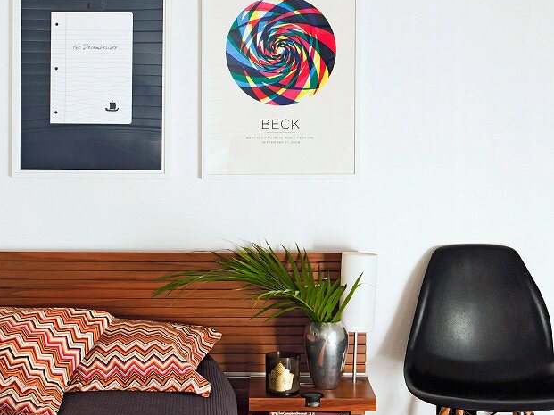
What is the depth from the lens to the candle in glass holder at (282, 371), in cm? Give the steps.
Edges: (281, 352), (281, 397)
True size across the view ~ 14.5 cm
Size in pixels = 397 - 352 = 45 px
Focal length ~ 730 px
Depth = focal length * true size / size in pixels = 730 * 14.5 / 45 = 235.2 cm
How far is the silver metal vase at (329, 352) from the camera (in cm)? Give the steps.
Edges: (325, 322), (327, 390)
True size across the view ~ 22.4 cm
Size in pixels = sqrt((327 - 325)**2 + (390 - 322)**2) = 68 px
Depth = focal length * true size / size in pixels = 730 * 22.4 / 68 = 240.5 cm
